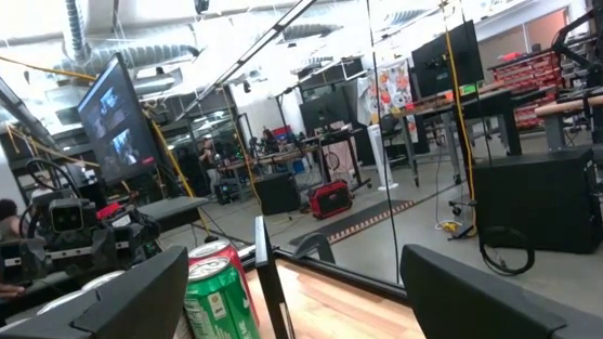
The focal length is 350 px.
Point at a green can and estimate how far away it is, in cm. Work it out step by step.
Pixel: (217, 302)
Endpoints: (192, 329), (250, 310)
Size in pixels = sqrt((250 - 192)**2 + (329 - 310)**2) = 61 px
True size ~ 6.0 cm
Distance from the camera = focal length * true size / size in pixels = 350 * 6.0 / 61 = 34.4 cm
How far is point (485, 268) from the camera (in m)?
1.960
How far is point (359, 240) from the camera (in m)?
2.974
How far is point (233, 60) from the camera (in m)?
4.903
